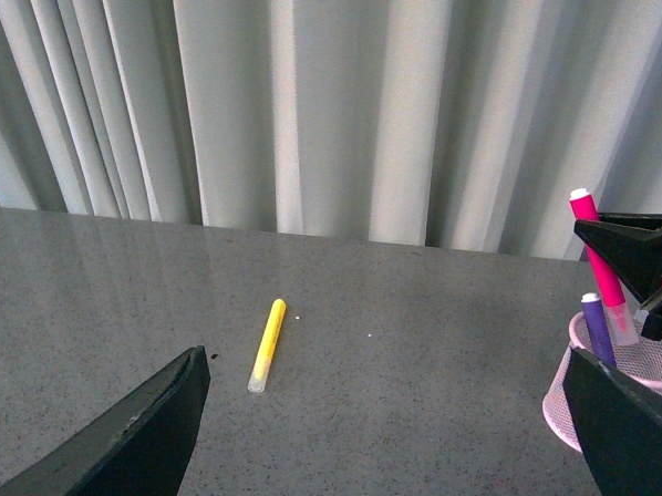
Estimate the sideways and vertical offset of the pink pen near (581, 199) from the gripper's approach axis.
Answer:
16.4 centimetres to the right, then 4.3 centimetres down
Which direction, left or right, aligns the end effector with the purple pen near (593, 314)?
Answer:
Right
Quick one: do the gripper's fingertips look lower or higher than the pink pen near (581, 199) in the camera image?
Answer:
Lower
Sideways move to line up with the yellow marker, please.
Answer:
8.5 centimetres to the left
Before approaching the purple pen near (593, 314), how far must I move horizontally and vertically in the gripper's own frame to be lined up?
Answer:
19.6 centimetres to the right, then 13.9 centimetres down
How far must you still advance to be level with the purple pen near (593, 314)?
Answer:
21.3 centimetres
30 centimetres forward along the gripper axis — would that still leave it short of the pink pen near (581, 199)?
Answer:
Nope
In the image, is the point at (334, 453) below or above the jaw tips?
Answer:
Below
